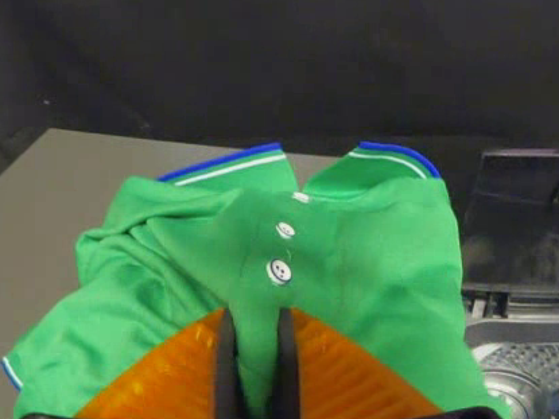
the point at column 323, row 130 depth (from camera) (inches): 34.7
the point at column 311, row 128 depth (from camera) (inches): 34.9
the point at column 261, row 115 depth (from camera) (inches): 34.8
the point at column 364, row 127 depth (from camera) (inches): 33.5
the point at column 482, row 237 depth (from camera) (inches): 15.2
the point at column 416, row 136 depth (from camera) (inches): 33.1
